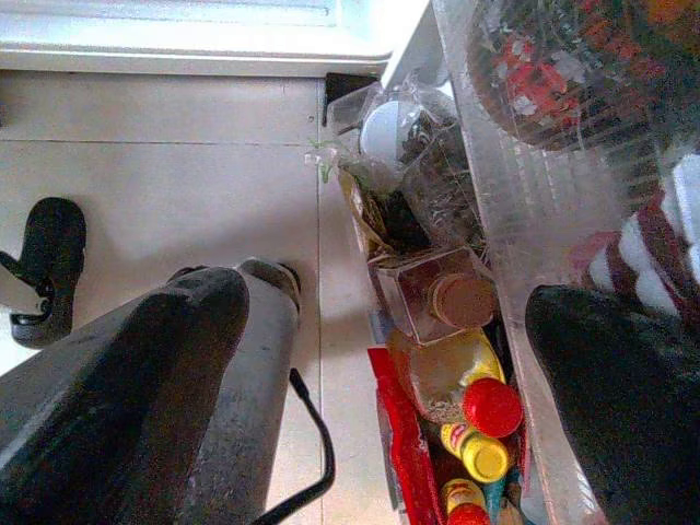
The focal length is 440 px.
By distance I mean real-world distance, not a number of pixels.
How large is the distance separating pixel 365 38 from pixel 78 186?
0.43m

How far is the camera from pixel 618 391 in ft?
0.23

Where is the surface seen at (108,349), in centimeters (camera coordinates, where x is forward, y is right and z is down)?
(6.1, -3.3, 1.3)

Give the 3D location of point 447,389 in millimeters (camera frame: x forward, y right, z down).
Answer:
(335, 74, 100)

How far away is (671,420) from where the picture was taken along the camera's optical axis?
5.9 centimetres

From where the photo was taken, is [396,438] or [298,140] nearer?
[396,438]

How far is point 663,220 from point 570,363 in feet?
0.10

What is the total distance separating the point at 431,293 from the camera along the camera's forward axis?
310 millimetres

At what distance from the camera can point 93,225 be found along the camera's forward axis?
0.60m

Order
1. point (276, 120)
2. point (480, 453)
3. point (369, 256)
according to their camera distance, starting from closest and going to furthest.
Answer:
point (480, 453)
point (369, 256)
point (276, 120)

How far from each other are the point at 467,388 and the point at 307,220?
0.38m

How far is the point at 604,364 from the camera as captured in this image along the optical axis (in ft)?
0.24

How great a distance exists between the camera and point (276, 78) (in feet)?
1.98

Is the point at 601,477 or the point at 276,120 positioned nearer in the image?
the point at 601,477

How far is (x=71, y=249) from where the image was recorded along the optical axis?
0.57 meters

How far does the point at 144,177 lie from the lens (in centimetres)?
60.1

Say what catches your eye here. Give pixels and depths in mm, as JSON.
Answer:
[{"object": "tiled floor", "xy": [164, 176], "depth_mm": 604}]

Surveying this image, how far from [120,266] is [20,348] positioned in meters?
0.15
